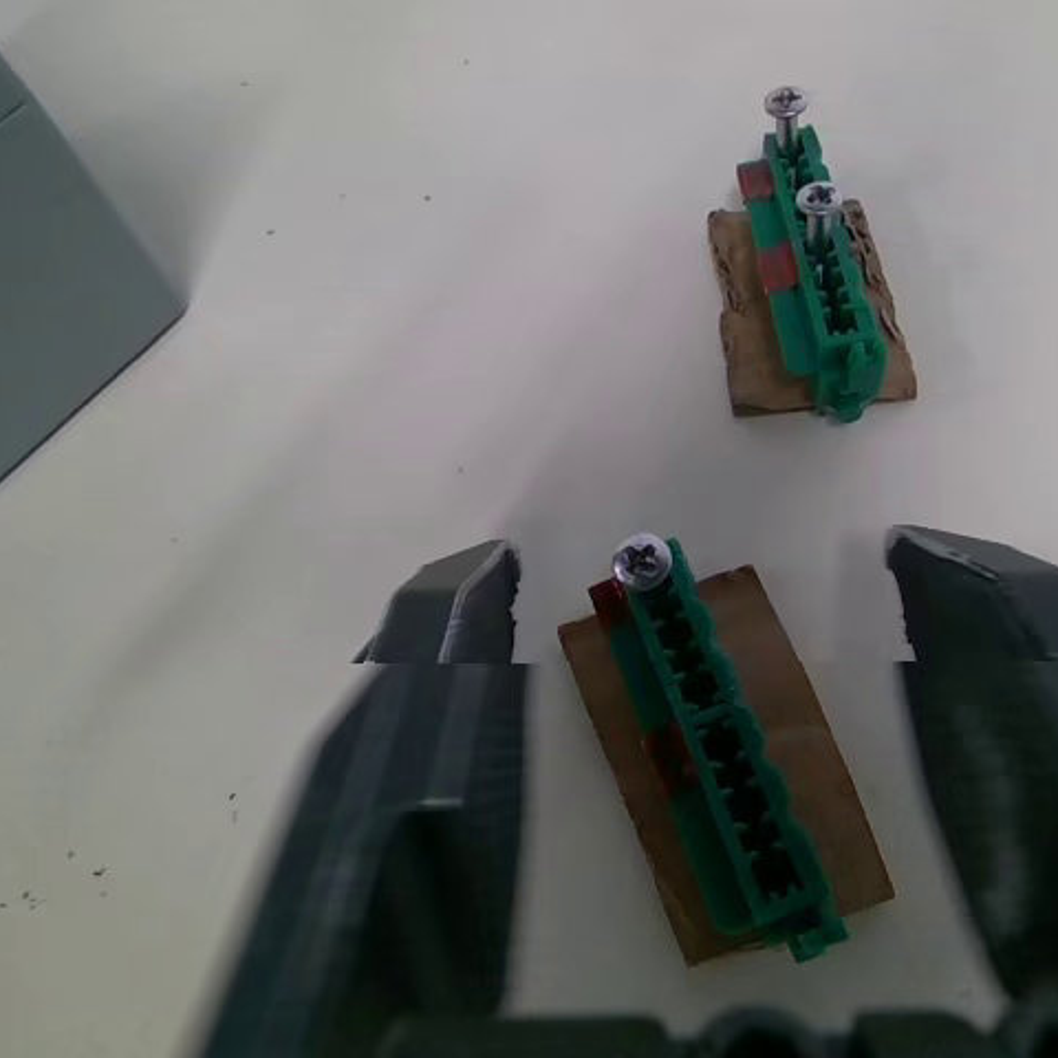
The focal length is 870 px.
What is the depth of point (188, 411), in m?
0.14
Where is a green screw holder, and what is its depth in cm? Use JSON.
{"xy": [754, 858], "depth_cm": 8.8}
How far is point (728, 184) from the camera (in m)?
0.15
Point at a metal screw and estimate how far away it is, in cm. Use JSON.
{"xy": [642, 563], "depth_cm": 9.9}
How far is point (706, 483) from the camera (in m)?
0.12
